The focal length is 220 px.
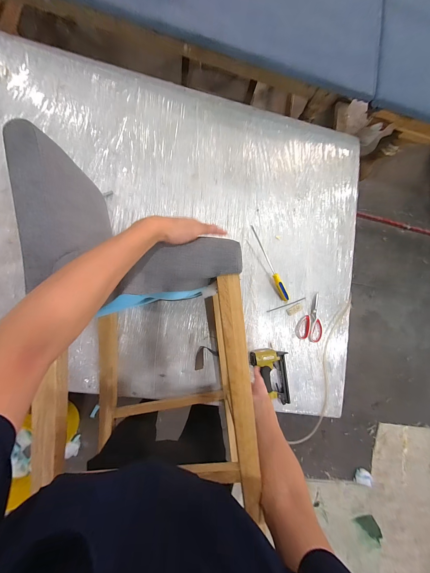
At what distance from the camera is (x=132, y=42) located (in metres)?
1.511

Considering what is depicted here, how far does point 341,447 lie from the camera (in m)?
1.494

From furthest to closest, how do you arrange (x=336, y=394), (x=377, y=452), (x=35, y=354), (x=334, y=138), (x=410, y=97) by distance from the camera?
(x=377, y=452), (x=410, y=97), (x=334, y=138), (x=336, y=394), (x=35, y=354)

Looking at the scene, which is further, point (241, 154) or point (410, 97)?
point (410, 97)

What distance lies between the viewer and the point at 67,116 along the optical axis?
816 millimetres

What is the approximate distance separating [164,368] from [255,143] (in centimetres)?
95.2

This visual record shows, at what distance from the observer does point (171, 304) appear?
31.12 inches

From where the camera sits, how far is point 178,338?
0.788 metres

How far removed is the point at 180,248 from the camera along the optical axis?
417 mm

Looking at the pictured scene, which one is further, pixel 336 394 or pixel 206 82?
pixel 206 82

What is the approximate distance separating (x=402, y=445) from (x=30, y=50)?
9.258 feet

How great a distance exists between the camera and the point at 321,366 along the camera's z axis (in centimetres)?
85.9

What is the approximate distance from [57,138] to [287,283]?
3.238ft

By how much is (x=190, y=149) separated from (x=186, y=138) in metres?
0.045

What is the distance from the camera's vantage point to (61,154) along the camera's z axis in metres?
0.531

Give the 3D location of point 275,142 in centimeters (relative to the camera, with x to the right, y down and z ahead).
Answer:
(25.5, -60.9, 95.1)

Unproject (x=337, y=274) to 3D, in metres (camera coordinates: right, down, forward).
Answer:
(0.504, -0.051, 0.923)

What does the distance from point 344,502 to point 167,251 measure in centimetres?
199.7

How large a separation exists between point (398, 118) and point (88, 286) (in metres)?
1.390

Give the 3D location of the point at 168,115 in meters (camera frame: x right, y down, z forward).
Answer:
(-0.182, -0.668, 0.875)

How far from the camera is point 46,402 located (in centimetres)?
43.1

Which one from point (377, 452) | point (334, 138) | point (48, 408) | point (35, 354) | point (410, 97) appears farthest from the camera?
point (377, 452)

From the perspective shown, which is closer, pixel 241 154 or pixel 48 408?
pixel 48 408
